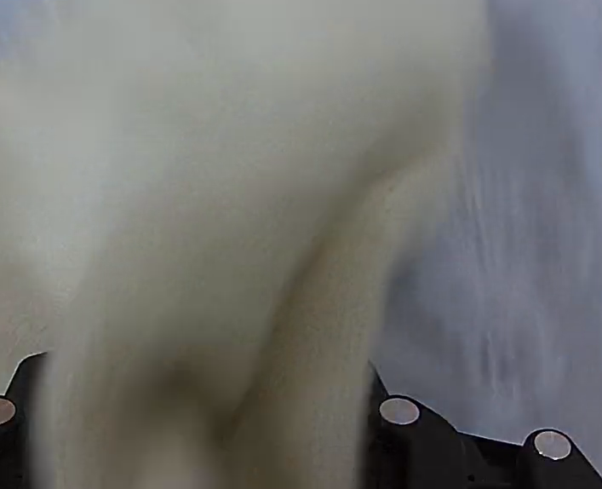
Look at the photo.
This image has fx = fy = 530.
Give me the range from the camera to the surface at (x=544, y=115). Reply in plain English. About 162 millimeters from the camera.
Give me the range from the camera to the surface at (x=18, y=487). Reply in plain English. About 66 millimeters from the camera.
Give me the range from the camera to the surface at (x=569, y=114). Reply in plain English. About 159 millimeters from the camera.
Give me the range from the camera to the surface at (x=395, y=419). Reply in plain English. About 82 millimeters from the camera.
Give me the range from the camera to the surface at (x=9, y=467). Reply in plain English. About 69 millimeters from the camera.
